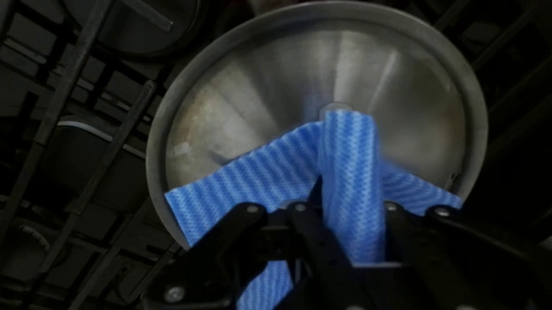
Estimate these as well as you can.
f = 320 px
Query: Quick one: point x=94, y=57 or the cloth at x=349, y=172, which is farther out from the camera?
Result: point x=94, y=57
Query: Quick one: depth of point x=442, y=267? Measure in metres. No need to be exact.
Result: It's roughly 0.09 metres from the lens.
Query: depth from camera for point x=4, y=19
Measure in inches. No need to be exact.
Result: It's 9 inches away.
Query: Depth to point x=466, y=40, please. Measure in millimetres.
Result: Roughly 269 millimetres from the viewpoint.
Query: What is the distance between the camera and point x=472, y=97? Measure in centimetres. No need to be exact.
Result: Roughly 17 centimetres from the viewpoint.
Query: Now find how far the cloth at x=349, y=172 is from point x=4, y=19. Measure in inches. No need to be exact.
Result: That's roughly 10 inches.
